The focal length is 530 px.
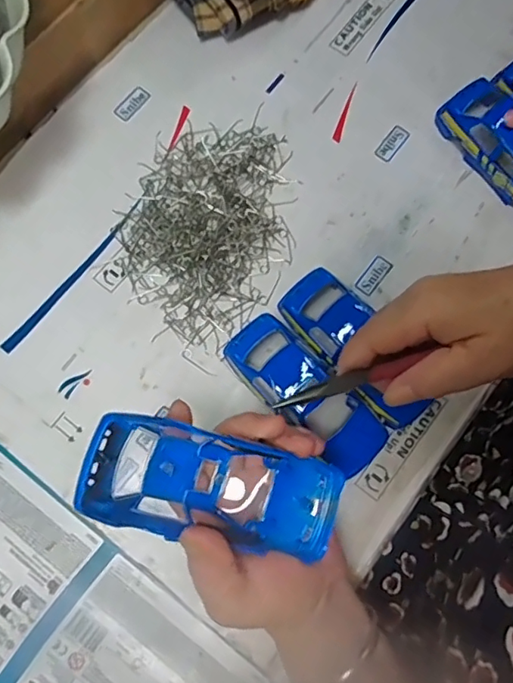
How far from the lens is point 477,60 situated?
455 mm

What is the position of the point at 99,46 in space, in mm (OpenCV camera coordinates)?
(-130, -246, 451)

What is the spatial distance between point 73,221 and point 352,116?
0.803 feet

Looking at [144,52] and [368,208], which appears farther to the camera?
[144,52]

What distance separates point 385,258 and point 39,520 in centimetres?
31.9

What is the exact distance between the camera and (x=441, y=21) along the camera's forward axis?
466mm

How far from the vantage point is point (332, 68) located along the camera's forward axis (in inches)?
18.16

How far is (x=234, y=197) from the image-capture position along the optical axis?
42.8 cm

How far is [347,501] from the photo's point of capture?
1.236 feet

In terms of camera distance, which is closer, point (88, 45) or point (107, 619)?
point (107, 619)

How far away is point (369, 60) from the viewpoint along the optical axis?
1.502 ft

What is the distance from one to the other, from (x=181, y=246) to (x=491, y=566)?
29.6cm

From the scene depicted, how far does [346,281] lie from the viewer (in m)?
0.41

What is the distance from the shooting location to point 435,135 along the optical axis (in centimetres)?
44.0

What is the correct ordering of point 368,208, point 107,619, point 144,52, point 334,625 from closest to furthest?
point 334,625
point 107,619
point 368,208
point 144,52

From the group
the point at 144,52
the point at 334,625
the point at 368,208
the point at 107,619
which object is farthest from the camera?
the point at 144,52

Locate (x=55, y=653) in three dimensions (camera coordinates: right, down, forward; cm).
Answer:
(-13.2, 20.5, 35.7)

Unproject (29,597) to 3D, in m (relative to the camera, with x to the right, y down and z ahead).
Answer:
(-0.151, 0.171, 0.364)

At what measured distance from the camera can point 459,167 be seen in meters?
0.43

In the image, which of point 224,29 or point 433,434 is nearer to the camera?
point 433,434

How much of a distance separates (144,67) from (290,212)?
185mm

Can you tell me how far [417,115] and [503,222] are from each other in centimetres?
11.7

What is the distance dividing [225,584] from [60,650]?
186 mm
